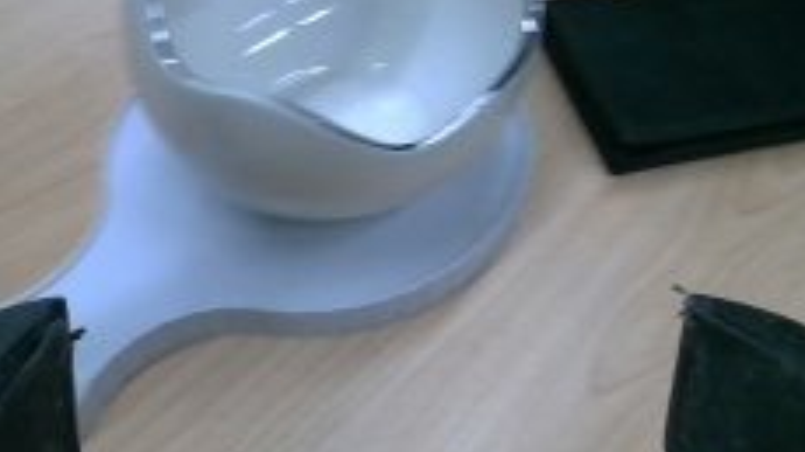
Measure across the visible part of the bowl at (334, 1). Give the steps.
Physical span ~ 12.3 cm
Edges: (131, 47), (533, 47)
Span in the image = 533 - 131 = 402 px
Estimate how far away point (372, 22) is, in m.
0.30
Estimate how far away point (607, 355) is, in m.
0.25
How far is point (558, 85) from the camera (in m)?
0.32
